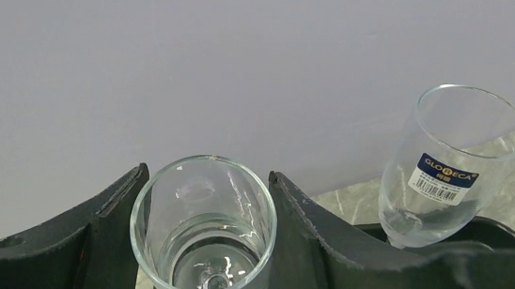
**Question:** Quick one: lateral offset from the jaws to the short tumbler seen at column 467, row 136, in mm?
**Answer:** right 135

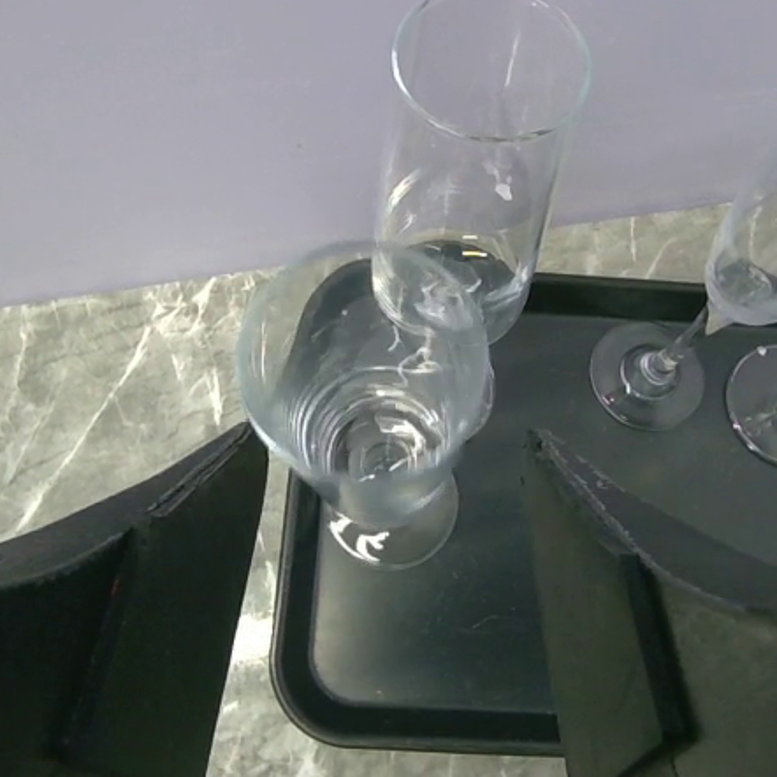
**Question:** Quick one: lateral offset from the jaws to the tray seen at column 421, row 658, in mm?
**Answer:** right 5

